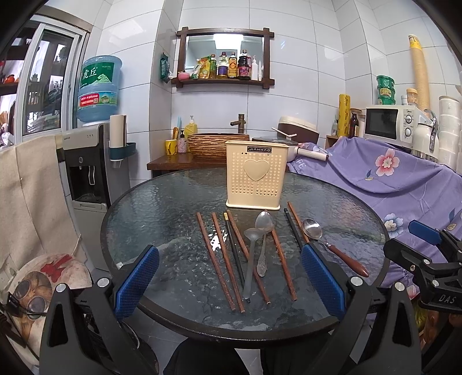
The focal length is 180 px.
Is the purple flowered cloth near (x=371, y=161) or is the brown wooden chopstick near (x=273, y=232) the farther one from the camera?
The purple flowered cloth.
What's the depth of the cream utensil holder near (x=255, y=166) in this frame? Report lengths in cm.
38.8cm.
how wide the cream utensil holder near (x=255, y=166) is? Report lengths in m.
0.131m.
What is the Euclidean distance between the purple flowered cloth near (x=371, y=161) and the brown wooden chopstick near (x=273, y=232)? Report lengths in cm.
86.9cm.
